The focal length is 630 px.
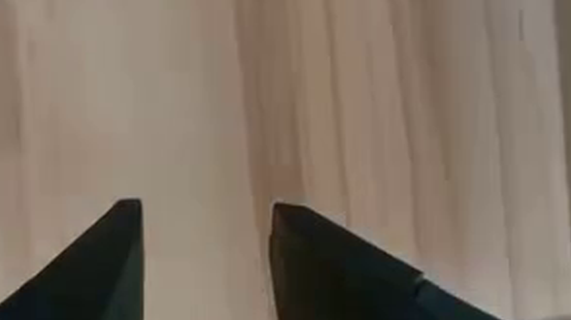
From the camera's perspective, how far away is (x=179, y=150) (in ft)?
1.00

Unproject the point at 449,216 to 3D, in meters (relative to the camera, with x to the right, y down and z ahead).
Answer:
(0.086, 0.030, 0.369)

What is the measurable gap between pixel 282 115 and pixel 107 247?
24.6 centimetres

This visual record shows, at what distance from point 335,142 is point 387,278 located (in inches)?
10.16

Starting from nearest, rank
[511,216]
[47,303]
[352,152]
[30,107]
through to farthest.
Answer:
[47,303] < [30,107] < [352,152] < [511,216]

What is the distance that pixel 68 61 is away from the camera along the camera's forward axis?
0.28 m

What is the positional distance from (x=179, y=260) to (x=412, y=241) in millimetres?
128

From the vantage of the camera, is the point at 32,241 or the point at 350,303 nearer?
the point at 350,303

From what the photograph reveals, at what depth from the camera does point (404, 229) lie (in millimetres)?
358

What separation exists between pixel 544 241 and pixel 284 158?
166mm

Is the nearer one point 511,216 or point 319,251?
point 319,251

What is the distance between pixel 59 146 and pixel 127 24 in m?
0.07

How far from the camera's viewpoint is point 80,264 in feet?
0.25

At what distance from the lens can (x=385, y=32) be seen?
0.35 m

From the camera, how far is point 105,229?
90 millimetres

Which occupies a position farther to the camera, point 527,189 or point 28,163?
point 527,189

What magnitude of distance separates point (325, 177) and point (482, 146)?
0.314 feet

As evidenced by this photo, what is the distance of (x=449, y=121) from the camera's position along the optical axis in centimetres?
36.5

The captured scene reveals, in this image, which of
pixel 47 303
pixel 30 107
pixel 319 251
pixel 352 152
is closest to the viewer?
pixel 47 303

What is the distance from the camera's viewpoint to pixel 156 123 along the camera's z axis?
11.78 inches

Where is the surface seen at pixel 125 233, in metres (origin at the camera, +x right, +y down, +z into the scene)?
(-0.023, 0.011, 0.088)

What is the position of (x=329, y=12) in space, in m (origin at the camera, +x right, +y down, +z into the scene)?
(0.021, -0.076, 0.332)

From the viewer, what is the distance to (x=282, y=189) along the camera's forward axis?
32.8 centimetres
